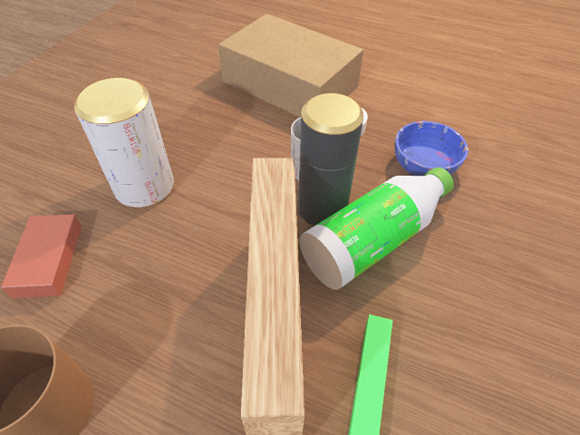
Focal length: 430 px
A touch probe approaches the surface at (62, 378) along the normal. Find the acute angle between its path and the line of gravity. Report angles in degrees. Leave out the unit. 90
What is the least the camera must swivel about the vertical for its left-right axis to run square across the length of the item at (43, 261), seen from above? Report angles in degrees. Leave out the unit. 4
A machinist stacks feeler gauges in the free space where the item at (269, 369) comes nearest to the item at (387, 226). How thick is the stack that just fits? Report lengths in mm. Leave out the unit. 5
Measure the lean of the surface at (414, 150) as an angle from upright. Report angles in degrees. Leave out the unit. 90
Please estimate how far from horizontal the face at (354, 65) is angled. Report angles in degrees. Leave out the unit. 90
